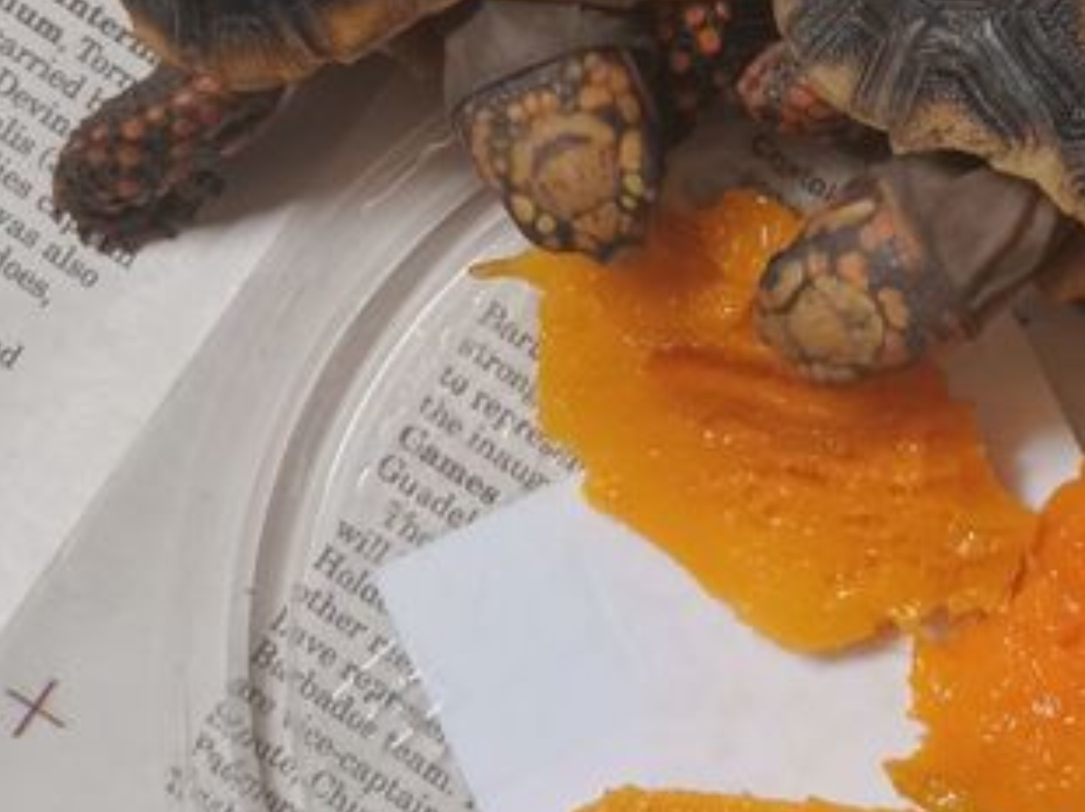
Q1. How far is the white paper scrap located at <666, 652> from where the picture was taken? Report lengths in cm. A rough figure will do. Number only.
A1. 33

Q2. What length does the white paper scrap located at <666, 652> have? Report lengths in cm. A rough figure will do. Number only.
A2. 6

